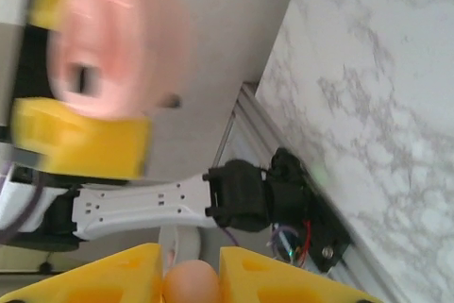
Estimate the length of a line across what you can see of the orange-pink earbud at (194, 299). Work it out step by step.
True span ≈ 1.3 cm
Edges: (163, 299), (221, 299)
Apparent span = 221 − 163 = 58 px
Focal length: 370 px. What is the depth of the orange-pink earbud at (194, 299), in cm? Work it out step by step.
Depth = focal length × true span ÷ apparent span = 370 × 1.3 ÷ 58 = 8.3 cm
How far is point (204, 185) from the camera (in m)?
0.487
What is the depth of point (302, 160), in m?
0.560
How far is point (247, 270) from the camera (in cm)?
7.6
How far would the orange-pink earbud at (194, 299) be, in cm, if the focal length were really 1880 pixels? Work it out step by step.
Depth = focal length × true span ÷ apparent span = 1880 × 1.3 ÷ 58 = 42.1 cm
